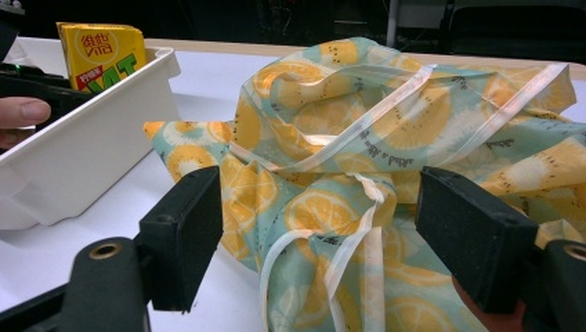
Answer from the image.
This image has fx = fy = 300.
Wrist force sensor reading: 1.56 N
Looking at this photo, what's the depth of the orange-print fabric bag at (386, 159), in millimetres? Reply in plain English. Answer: I'd estimate 161 mm.
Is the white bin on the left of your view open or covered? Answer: The white bin is open at the top.
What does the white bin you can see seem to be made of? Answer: It seems to be made of plastic.
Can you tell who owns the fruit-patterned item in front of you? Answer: No, I can't tell who owns it from the photo.
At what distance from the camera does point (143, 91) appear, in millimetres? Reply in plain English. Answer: Roughly 286 mm from the viewpoint.
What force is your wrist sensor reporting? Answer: 1.56 N
